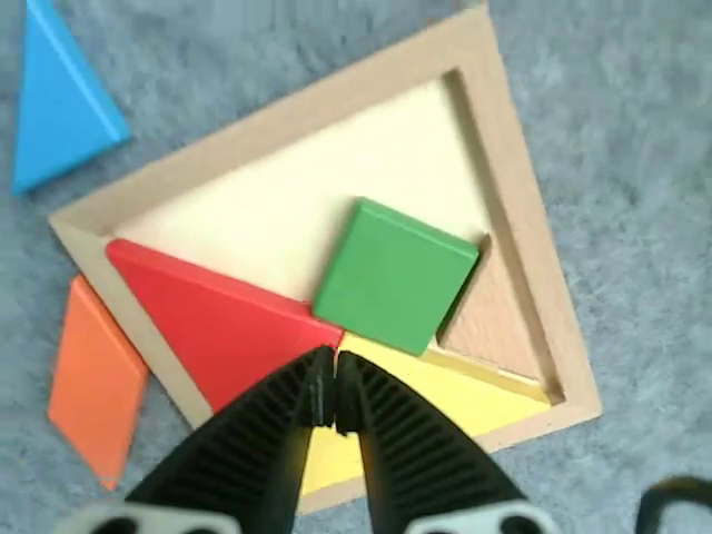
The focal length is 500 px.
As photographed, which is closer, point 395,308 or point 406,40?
point 406,40

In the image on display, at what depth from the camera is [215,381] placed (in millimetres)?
150

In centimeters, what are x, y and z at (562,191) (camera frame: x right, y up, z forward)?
(5.2, 2.0, 13.6)

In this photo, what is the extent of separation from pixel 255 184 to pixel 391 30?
5.1 centimetres

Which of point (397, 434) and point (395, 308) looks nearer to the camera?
point (397, 434)

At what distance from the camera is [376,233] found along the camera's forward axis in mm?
131

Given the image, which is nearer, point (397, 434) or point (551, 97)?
point (397, 434)

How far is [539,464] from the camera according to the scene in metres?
0.174

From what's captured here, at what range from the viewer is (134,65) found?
0.124 metres

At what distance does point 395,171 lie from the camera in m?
0.132

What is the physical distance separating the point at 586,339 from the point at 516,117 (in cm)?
7.4

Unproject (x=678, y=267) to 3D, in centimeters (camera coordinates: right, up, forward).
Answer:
(8.9, 0.0, 14.5)

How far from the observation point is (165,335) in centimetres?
14.4

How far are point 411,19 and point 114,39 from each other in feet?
0.235

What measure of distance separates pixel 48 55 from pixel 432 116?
91mm

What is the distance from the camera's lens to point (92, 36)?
0.121 m

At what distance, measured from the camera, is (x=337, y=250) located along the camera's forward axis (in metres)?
0.134

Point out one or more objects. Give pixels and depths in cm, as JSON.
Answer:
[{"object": "green square", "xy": [396, 274], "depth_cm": 13.7}, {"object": "square wooden tray", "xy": [523, 211], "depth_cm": 13.0}, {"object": "red triangle", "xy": [227, 322], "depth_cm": 14.2}, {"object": "orange parallelogram", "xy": [98, 389], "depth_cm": 15.2}, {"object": "plain wood-coloured triangle", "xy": [488, 322], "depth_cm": 14.9}]
